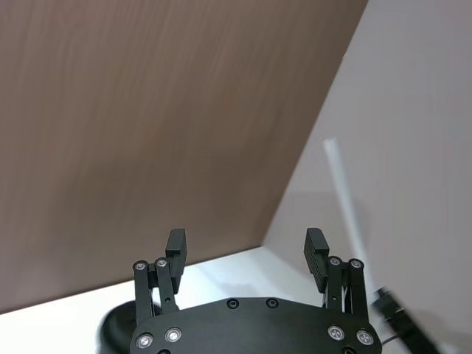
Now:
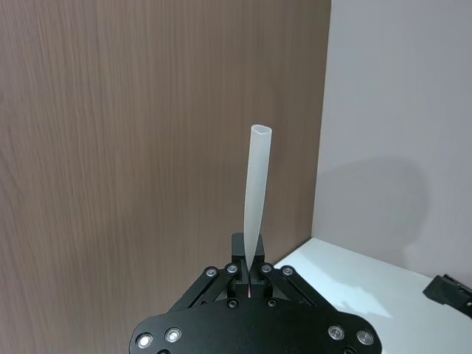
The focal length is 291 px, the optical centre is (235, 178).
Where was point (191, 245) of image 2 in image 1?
[167, 208]
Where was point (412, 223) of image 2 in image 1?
[348, 257]
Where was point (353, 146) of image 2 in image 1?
[322, 178]
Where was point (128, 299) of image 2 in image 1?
[101, 233]
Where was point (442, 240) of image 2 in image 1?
[367, 276]
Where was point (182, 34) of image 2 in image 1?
[226, 33]
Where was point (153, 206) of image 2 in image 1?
[151, 161]
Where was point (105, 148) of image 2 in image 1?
[137, 97]
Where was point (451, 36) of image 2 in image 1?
[421, 116]
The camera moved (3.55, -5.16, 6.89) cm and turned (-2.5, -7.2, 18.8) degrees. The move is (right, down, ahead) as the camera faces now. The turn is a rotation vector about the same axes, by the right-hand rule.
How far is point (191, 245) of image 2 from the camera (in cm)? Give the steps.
In image 1: (167, 208)
Lens distortion: small
Corrected for the turn = (167, 208) rotated by (2.5, 7.2, -18.8) degrees = (215, 209)
Parallax in y = 209 - 245 = -36 px
Pixels from centre = 209 - 178 = 31 px
Depth = (focal length * move down - pixels from centre * move ahead) / parallax = (291 * (-5.16) - 31 * 6.89) / (-36) = (-1501.56 - 213.59) / (-36) = -1715.15 / (-36) = 47.6 cm
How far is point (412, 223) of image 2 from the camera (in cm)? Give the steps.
In image 1: (348, 257)
Lens distortion: small
Corrected for the turn = (348, 257) rotated by (2.5, 7.2, -18.8) degrees = (410, 199)
Parallax in y = 199 - 223 = -24 px
Pixels from centre = 199 - 178 = 21 px
Depth = (focal length * move down - pixels from centre * move ahead) / parallax = (291 * (-5.16) - 21 * 6.89) / (-24) = (-1501.56 - 144.69) / (-24) = -1646.25 / (-24) = 68.6 cm
